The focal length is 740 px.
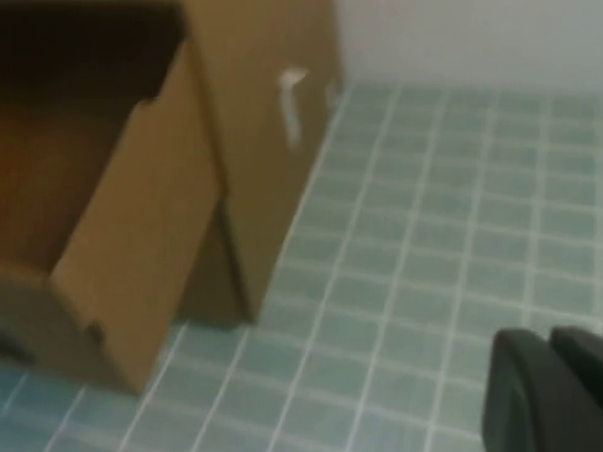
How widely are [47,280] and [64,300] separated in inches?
0.61

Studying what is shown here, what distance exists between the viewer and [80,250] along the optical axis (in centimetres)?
31.9

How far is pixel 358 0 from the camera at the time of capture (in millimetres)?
734

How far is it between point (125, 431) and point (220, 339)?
0.098 m

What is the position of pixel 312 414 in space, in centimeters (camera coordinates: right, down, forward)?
(0.7, 12.8, 50.7)

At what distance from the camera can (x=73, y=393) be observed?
52.9cm

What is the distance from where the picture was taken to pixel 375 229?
63.4 cm

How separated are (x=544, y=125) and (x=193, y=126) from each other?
408 millimetres

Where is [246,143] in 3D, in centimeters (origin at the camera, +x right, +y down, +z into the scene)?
(-3.8, -5.6, 51.0)

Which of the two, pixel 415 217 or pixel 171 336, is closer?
pixel 171 336

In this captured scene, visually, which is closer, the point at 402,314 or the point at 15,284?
the point at 15,284

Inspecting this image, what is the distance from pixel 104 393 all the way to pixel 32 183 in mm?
158

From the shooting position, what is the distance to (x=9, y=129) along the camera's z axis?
533 millimetres

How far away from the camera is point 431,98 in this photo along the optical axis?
0.767 m

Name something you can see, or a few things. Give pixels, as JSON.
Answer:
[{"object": "box", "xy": [137, 247]}]

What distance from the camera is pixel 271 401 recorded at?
51.5 cm

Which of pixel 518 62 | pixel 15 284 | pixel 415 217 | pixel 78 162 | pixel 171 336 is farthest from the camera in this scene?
pixel 518 62

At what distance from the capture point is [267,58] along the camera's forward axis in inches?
21.18
